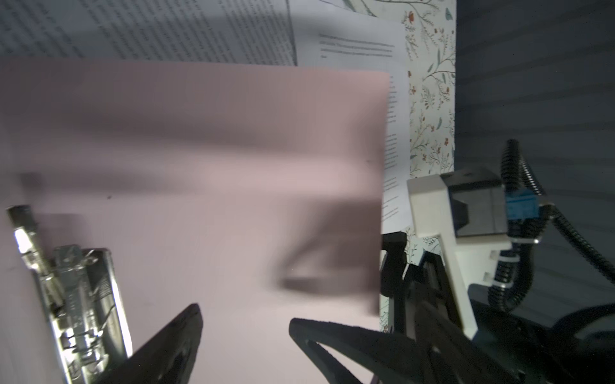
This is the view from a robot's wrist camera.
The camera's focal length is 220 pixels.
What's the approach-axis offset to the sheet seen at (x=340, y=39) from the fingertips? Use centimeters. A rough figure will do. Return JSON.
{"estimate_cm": 24}
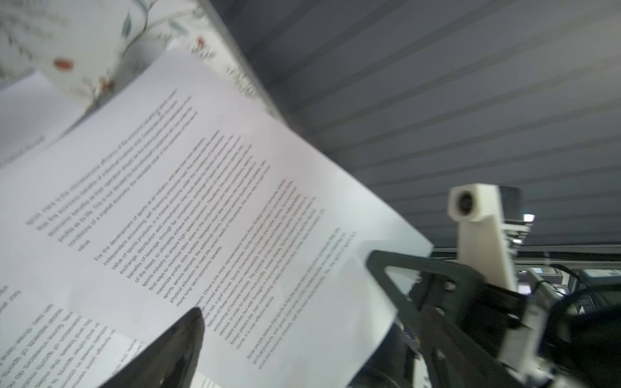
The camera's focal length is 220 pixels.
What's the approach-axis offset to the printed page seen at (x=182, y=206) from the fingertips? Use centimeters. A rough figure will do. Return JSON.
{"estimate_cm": 9}
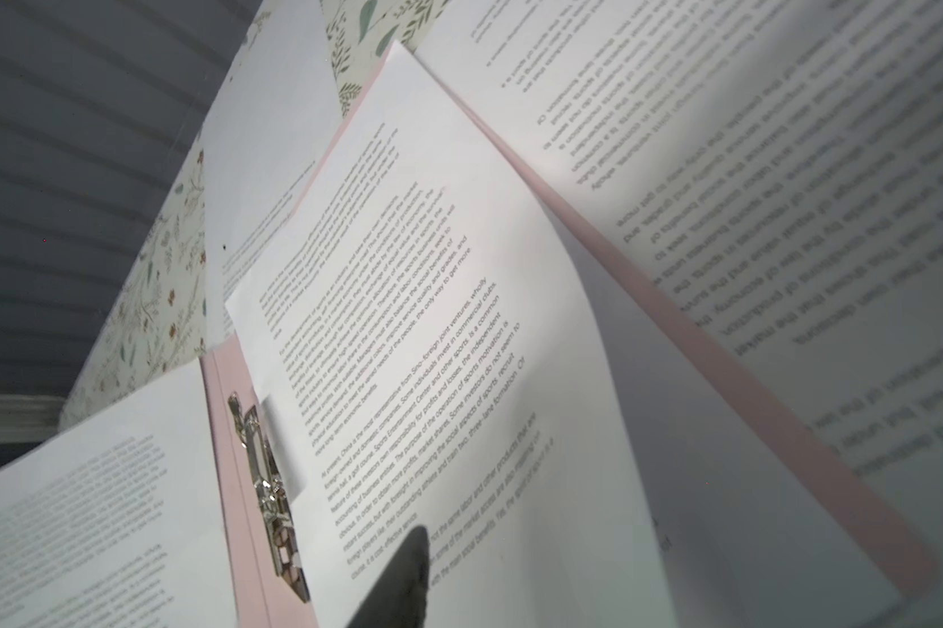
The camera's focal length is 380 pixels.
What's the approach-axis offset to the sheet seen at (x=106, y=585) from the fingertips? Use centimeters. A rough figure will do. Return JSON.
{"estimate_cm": 10}
